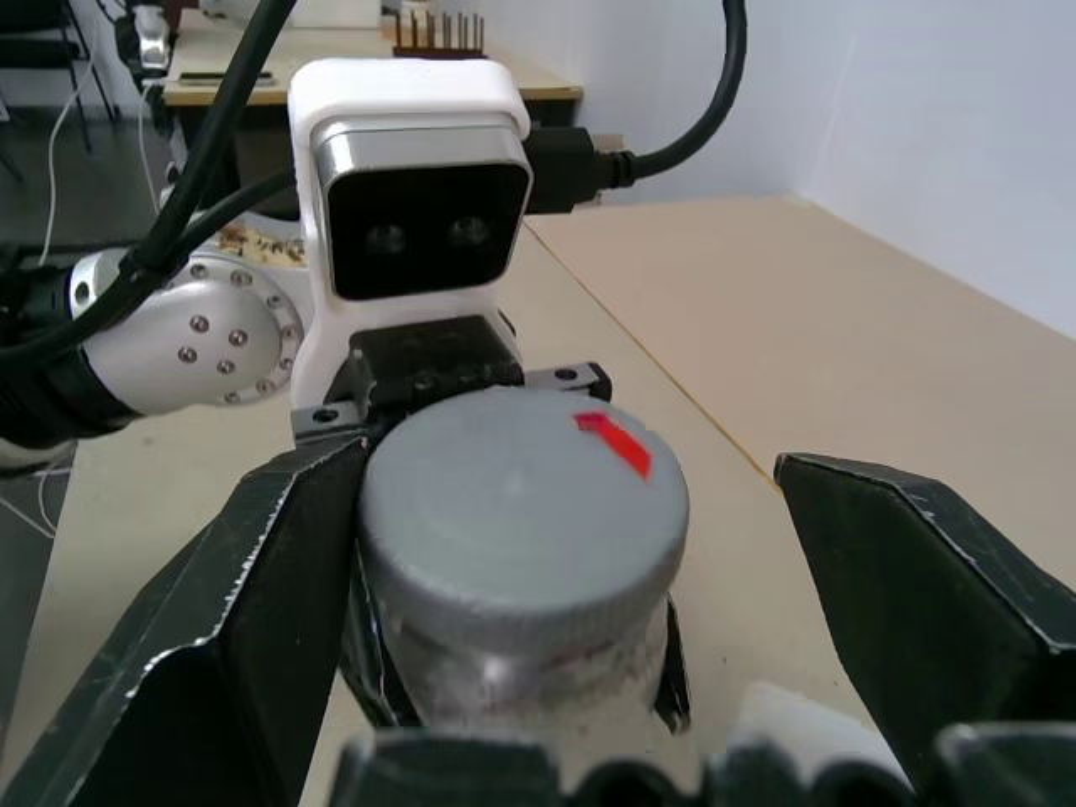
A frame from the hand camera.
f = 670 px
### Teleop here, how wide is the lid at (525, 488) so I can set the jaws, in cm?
4.5 cm wide.

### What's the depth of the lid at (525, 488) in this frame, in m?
Estimated at 0.095 m.

